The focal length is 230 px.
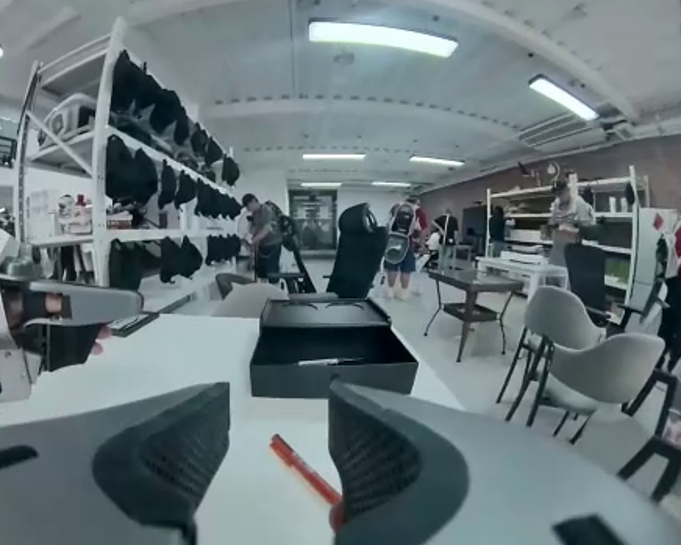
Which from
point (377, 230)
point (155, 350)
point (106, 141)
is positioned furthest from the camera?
point (377, 230)

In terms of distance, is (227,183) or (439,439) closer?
(439,439)

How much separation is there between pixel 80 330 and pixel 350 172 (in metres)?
4.896

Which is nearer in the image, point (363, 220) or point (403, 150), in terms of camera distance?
point (363, 220)

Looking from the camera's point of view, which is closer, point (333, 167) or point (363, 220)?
point (363, 220)

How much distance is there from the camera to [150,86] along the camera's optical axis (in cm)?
65.2

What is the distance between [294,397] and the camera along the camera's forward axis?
1.007 feet

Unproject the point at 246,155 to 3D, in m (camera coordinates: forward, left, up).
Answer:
(4.001, 1.739, 2.307)

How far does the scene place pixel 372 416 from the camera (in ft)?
0.264

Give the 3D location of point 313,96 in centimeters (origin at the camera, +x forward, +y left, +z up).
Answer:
(273.2, 25.3, 237.8)

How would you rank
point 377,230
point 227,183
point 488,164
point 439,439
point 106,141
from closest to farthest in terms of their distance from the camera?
1. point 439,439
2. point 106,141
3. point 377,230
4. point 227,183
5. point 488,164

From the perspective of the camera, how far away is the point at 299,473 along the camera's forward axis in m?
0.191

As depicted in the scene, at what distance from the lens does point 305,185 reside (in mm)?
4189

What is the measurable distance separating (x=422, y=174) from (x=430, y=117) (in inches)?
61.69

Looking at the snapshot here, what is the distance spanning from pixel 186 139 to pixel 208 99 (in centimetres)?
201.0

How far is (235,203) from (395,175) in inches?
137.79

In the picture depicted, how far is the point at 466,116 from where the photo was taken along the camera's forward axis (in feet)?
10.603

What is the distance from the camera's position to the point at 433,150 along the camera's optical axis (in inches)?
180.55

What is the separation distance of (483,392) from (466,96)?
3447mm

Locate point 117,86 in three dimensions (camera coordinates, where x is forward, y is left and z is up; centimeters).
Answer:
(49.2, 80.1, 74.5)

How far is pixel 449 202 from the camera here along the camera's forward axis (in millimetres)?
4785

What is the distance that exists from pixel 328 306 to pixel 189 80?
3089mm

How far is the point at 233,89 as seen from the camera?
227.2 centimetres
